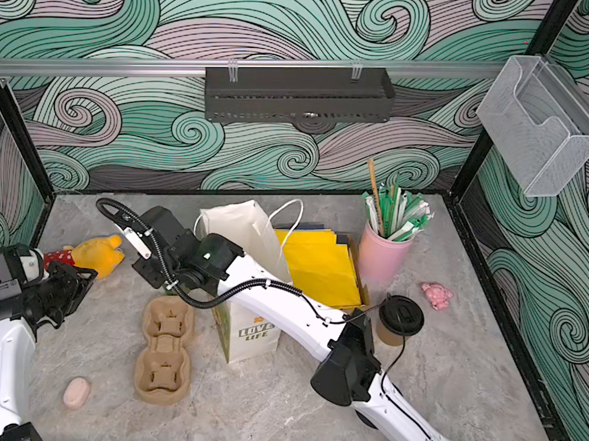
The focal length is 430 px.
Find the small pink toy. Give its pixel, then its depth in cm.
(438, 296), 97.4 cm
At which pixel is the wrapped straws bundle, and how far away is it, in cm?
(396, 214), 96.3 cm
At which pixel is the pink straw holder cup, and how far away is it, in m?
(382, 260), 1.016 m
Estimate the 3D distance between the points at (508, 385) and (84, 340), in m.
0.896
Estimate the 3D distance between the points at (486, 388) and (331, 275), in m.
0.384
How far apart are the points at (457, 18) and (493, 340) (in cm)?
69.9
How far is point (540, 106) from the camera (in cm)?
93.9
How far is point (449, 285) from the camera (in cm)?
104.5
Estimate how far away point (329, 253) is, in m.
1.046
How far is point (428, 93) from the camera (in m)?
1.031
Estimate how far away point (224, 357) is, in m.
0.914
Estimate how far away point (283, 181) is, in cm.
124.6
